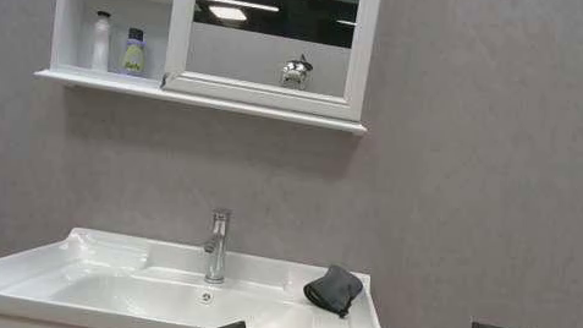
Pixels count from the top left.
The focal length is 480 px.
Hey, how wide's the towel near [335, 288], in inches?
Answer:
Best guess: 3.7 inches.
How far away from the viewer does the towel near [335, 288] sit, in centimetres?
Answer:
It's about 108.1 centimetres away.
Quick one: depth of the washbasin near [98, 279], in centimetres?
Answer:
Maybe 109.7 centimetres.
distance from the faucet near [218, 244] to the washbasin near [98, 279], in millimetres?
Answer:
Around 286 millimetres, point to point.
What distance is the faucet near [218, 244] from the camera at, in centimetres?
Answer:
That's 112.6 centimetres.
